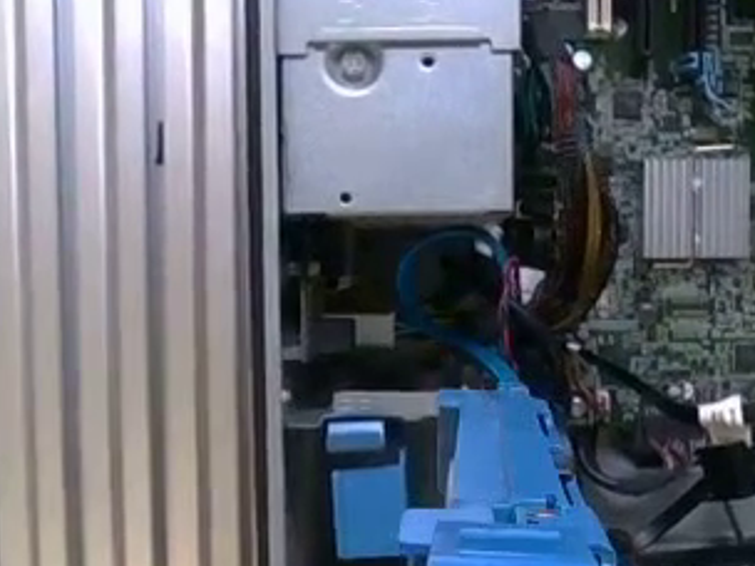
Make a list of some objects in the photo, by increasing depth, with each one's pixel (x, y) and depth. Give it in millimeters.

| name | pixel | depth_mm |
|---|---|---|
| black cable | [679, 410] | 304 |
| blue cable | [411, 314] | 341 |
| blue cable | [704, 68] | 391 |
| black cable | [644, 482] | 414 |

